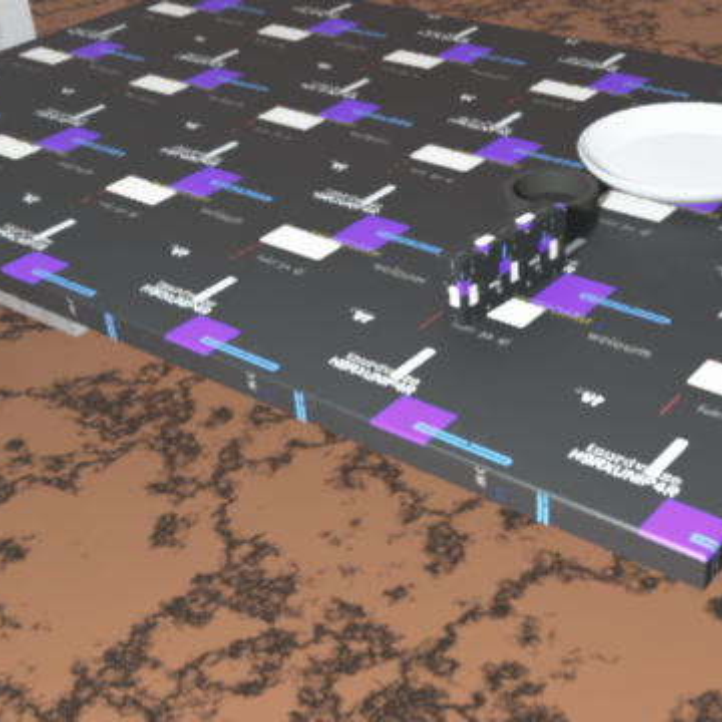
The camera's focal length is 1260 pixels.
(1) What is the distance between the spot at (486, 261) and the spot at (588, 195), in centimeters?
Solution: Approx. 20.6 centimetres
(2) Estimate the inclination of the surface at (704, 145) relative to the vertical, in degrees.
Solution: Approx. 90 deg
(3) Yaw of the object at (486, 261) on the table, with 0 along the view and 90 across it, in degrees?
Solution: Approx. 51 deg
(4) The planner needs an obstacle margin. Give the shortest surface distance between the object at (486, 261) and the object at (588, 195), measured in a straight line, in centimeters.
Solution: Approx. 6.2 centimetres
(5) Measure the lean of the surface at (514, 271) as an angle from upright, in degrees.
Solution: Approx. 0 deg
